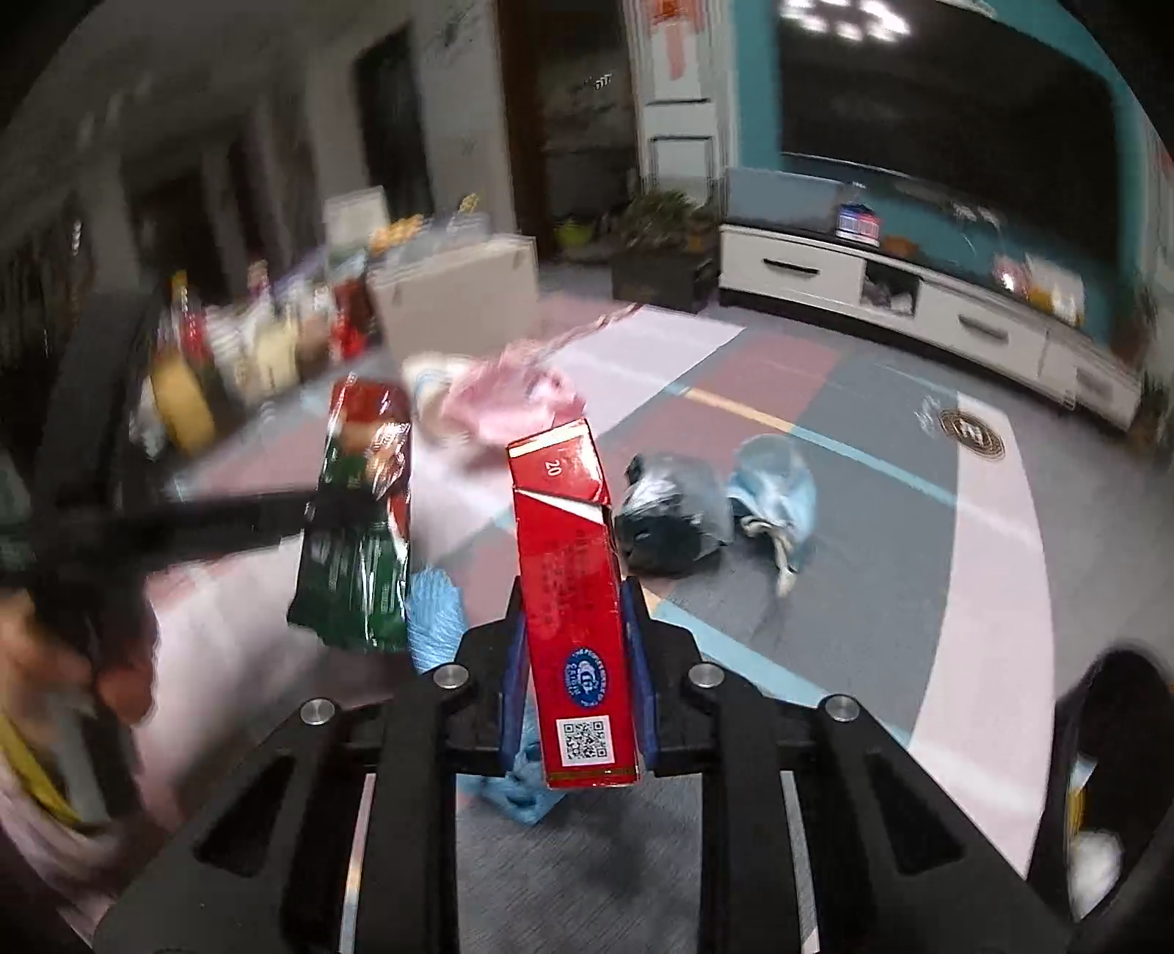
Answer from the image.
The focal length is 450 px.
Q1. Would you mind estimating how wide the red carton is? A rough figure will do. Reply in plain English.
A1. Side to side, the width of the red carton is about 0.02 m.

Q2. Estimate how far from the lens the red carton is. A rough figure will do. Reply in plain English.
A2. The red carton sits 0.10 m from the camera.

